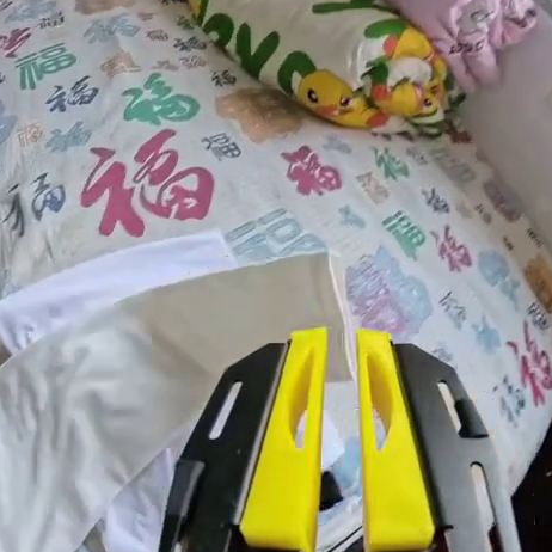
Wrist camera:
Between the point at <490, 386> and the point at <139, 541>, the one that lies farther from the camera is the point at <490, 386>.
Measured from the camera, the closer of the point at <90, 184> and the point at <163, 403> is the point at <163, 403>.
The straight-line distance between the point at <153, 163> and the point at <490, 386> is 28.4in.
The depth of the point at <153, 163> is 21.4in.
